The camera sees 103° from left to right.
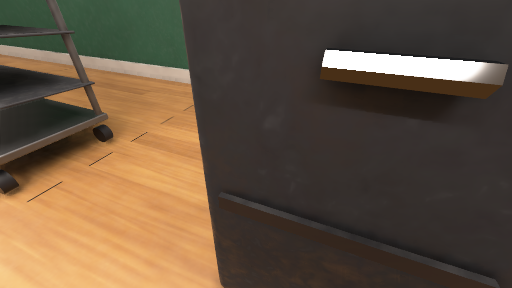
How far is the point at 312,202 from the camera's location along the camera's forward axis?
0.300 m

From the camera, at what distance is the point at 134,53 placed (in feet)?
7.950

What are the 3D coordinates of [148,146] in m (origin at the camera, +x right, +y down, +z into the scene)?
(-0.647, 0.015, 1.229)

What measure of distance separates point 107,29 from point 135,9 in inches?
21.59

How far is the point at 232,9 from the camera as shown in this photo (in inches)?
8.18

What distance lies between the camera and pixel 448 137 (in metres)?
0.196

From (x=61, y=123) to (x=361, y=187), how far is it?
1416mm

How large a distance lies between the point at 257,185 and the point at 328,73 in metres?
0.203

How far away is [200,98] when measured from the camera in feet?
0.916

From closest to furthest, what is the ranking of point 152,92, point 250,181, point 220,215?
point 250,181 < point 220,215 < point 152,92

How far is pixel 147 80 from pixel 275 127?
255.5cm

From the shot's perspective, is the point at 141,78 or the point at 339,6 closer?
the point at 339,6

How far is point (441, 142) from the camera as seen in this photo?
0.200 metres

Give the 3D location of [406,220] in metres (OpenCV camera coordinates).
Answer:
(0.190, 0.097, 0.258)

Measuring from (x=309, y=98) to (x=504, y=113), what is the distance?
161mm

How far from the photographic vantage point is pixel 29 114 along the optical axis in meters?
1.145

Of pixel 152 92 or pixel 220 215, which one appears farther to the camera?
pixel 152 92

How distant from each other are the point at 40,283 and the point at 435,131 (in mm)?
1009

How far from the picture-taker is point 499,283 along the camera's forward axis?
0.839 ft

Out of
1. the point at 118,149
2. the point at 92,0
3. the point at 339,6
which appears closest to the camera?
the point at 339,6

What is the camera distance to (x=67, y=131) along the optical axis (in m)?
1.026

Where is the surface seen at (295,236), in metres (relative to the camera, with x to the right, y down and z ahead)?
(0.068, 0.160, 0.353)

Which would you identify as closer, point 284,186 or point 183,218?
point 284,186
